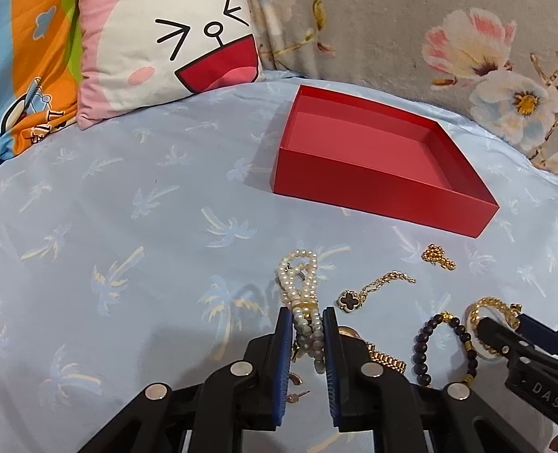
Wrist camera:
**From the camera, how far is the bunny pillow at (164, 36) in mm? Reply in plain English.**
It's 343 mm away.

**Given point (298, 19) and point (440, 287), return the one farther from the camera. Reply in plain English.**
Point (298, 19), it's more distant.

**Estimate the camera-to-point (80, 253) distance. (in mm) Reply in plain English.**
I'd estimate 187 mm.

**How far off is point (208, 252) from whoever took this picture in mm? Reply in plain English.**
It's 207 mm away.

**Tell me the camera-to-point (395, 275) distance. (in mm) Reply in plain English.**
Roughly 212 mm from the viewpoint.

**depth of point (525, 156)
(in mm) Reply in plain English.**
I'd say 475 mm.

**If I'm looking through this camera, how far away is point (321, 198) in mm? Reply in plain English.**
I'd estimate 266 mm.

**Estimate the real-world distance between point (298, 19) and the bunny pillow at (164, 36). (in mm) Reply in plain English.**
Estimated: 286 mm.

